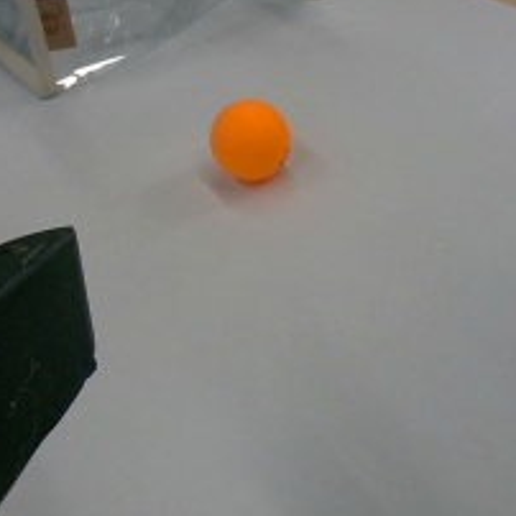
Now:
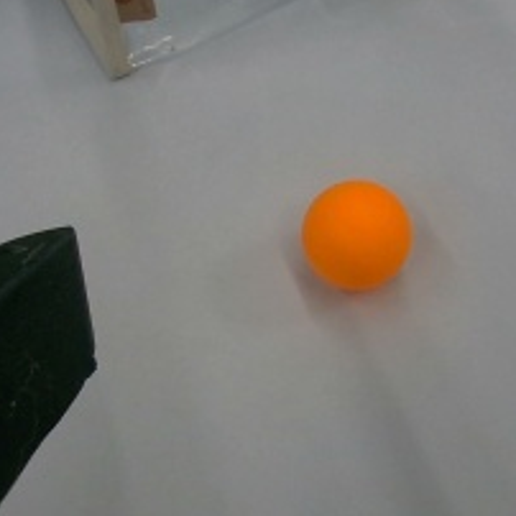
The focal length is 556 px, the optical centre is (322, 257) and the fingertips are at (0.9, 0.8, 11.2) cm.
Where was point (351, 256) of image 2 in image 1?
[247, 147]
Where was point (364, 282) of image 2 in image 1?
[258, 173]
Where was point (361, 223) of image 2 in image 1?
[251, 124]
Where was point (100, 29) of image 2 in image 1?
[29, 63]
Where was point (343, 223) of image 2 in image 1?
[237, 126]
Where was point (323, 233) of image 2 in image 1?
[224, 136]
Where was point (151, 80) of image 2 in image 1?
[76, 97]
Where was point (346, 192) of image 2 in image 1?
[238, 106]
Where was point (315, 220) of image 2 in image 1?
[218, 131]
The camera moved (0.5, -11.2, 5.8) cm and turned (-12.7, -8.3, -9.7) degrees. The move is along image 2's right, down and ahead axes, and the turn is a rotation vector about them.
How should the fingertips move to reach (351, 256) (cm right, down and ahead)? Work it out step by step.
In image 1: (247, 147)
Lens distortion: small
With the camera's turn undone = (247, 147) rotated by (12.7, 8.3, 9.7) degrees = (357, 7)
Shift in y = 7 - 256 = -249 px
Pixels from centre = 7 - 257 = -250 px
Depth = (focal length × move down - pixels from centre × move ahead) / shift = (556 × (-11.2) - (-250) × 5.8) / (-249) = (-6227.2 - (-1450)) / (-249) = -4777.2 / (-249) = 19.2 cm
Right of the camera = (x - centre x) × depth / focal length = (351 - 322) × 19.2 / 556 = 1.0 cm
Down from the camera = (y - centre y) × depth / focal length = (256 - 257) × 19.2 / 556 = 0.0 cm
Offset = (right, down, depth) - fingertips = (1.0, 0.0, 19.2) - (0.9, 0.8, 11.2) = (0.1, -0.8, 8.0) cm
Would closing now pinch that exact spot? no
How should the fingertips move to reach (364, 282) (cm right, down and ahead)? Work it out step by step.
In image 1: (258, 173)
Lens distortion: small
With the camera's turn undone = (258, 173) rotated by (12.7, 8.3, 9.7) degrees = (364, 38)
Shift in y = 38 - 282 = -244 px
Pixels from centre = 38 - 257 = -219 px
Depth = (focal length × move down - pixels from centre × move ahead) / shift = (556 × (-11.2) - (-219) × 5.8) / (-244) = (-6227.2 - (-1270.2)) / (-244) = -4957 / (-244) = 20.3 cm
Right of the camera = (x - centre x) × depth / focal length = (364 - 322) × 20.3 / 556 = 1.5 cm
Down from the camera = (y - centre y) × depth / focal length = (282 - 257) × 20.3 / 556 = 0.9 cm
Offset = (right, down, depth) - fingertips = (1.5, 0.9, 20.3) - (0.9, 0.8, 11.2) = (0.6, 0.1, 9.1) cm
Would closing now pinch that exact spot? no
